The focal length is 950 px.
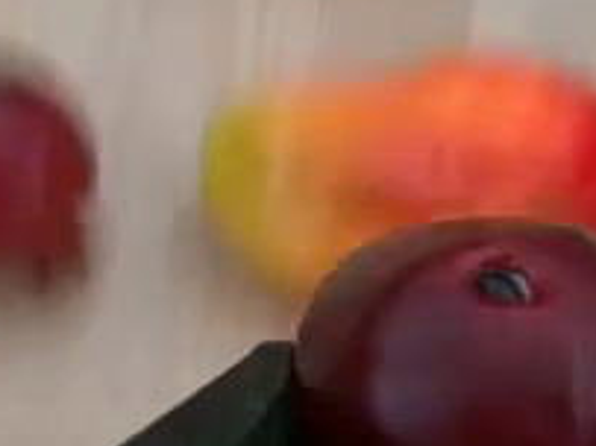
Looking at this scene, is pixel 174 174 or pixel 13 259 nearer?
pixel 13 259

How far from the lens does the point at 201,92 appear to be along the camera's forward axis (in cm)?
27.0

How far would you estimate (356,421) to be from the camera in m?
0.10

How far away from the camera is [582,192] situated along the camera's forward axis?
22.0 centimetres

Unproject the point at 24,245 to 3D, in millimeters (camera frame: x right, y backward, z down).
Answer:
(-58, -208, 5)

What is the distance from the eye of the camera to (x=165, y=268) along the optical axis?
0.25m

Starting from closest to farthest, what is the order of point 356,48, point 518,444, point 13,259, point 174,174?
point 518,444 < point 13,259 < point 174,174 < point 356,48

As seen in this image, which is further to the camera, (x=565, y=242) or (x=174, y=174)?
(x=174, y=174)

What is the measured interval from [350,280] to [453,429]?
22 mm

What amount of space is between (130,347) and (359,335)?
0.481ft

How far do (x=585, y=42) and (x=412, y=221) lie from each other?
13.3 centimetres

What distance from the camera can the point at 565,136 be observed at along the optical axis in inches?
8.76

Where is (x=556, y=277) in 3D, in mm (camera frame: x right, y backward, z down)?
(27, -97, 6)

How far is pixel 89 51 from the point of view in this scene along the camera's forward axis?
0.27m

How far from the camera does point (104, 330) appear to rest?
0.776 ft

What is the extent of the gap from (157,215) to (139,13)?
6.4 cm

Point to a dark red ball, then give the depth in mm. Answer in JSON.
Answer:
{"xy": [494, 429], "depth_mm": 90}

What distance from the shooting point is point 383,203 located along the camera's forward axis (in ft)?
0.70
